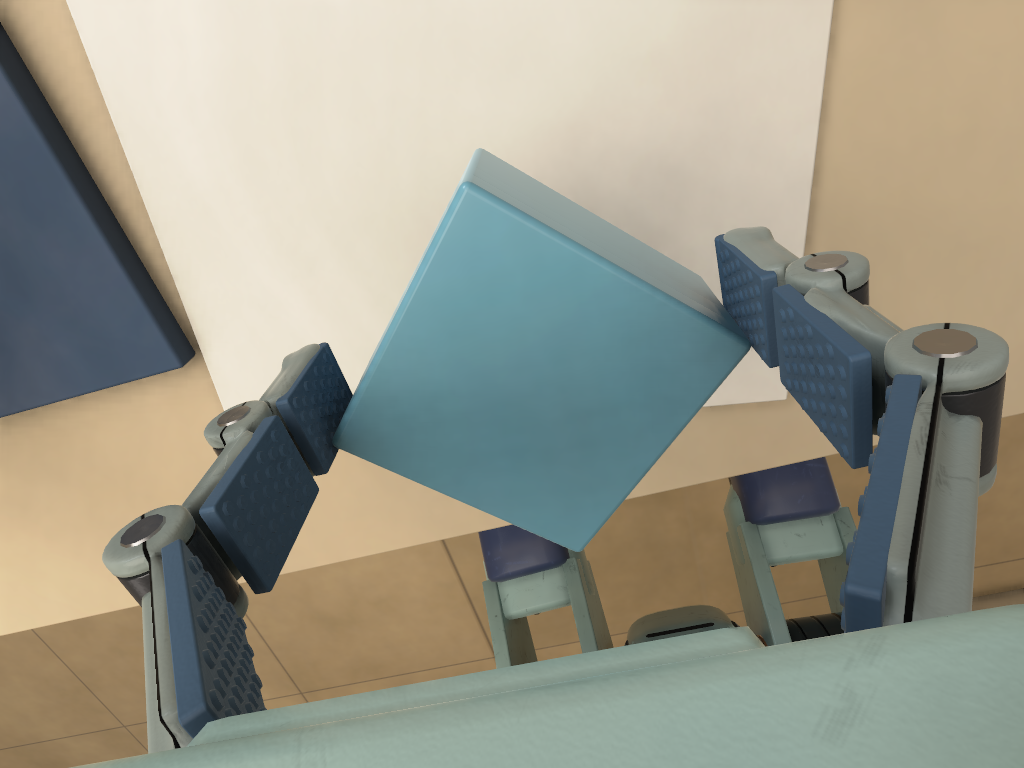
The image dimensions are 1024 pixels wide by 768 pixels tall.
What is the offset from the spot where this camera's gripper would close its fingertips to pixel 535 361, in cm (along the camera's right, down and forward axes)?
(0.3, 0.5, -1.7)

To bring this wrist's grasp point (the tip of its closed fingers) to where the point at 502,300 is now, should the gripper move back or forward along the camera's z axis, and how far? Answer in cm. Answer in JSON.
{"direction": "back", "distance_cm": 2.5}

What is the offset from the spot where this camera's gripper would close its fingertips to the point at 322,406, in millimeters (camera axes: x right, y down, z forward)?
(-55, 17, 0)

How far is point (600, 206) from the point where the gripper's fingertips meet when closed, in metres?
0.13

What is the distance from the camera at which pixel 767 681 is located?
0.04 meters

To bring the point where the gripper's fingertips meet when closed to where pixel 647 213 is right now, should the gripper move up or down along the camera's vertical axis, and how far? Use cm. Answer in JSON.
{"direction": "up", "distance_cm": 6.6}

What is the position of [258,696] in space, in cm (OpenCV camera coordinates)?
(-4.2, 5.1, 10.2)

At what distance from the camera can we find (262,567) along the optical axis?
12.8 centimetres

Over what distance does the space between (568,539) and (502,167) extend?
0.11m

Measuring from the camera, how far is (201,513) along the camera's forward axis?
4.68 inches

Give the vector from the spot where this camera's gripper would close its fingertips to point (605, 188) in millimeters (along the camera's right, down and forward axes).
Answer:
(38, -76, 105)

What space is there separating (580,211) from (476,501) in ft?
0.28

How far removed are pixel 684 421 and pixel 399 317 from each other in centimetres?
7.7

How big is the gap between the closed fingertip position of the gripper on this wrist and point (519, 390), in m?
0.02

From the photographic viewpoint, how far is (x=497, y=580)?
0.61m

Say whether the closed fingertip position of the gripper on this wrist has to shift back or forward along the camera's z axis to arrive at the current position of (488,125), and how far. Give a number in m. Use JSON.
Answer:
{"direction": "forward", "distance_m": 0.093}

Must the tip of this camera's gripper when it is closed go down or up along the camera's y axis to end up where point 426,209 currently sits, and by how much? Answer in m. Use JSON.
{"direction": "up", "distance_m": 0.068}

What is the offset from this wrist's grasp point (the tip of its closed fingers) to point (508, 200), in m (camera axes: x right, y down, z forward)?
(-0.004, -0.030, -0.032)

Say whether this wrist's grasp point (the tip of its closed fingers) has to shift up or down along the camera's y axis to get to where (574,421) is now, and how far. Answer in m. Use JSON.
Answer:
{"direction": "down", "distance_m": 0.021}

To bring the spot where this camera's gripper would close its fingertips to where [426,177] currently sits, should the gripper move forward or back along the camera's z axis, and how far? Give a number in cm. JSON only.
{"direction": "forward", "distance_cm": 10.4}
